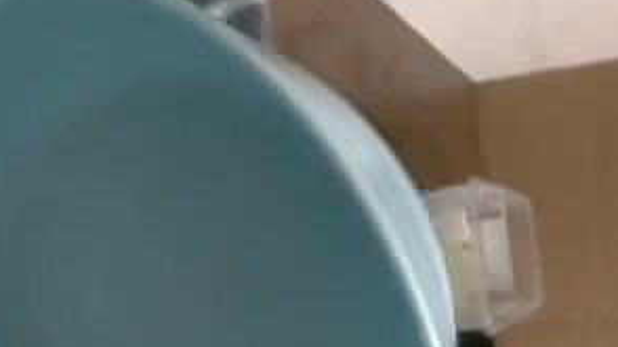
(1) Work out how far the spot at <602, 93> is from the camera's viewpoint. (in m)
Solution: 1.021 metres
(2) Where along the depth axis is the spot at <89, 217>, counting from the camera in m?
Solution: 0.152 metres
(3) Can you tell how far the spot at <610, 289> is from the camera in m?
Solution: 0.992 metres
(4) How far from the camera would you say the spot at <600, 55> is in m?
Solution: 1.008 metres
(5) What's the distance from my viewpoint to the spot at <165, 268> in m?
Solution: 0.149 metres
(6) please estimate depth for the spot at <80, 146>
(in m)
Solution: 0.147 metres
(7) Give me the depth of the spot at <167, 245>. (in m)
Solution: 0.148 metres
